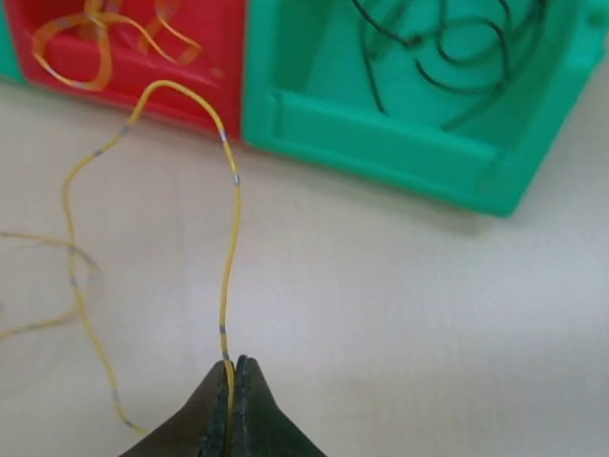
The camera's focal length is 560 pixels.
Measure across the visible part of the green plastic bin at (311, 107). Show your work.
True span: about 12.3 cm
Opposite edges: (245, 87), (581, 87)
Span in pixels = 581 - 245 = 336 px
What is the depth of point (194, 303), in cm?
27.8
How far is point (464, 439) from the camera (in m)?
0.246
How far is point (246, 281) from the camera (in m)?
0.274
